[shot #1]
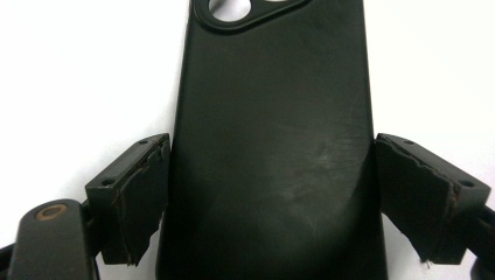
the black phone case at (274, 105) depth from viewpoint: 110 mm
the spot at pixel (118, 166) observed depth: 75 mm
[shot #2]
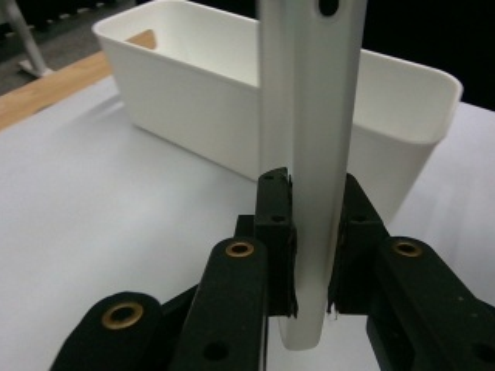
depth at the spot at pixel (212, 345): 50 mm
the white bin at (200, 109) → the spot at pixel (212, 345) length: 226 mm
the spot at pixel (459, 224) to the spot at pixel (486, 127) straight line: 161 mm
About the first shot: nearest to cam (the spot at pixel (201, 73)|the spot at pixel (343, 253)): the spot at pixel (343, 253)
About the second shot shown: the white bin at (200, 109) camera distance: 258 mm
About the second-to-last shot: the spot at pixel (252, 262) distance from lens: 89 mm
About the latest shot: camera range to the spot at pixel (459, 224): 258 mm
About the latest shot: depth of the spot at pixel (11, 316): 210 mm
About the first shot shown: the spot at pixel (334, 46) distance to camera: 122 mm
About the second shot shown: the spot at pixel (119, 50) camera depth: 263 mm
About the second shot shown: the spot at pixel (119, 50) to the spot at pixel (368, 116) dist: 208 mm
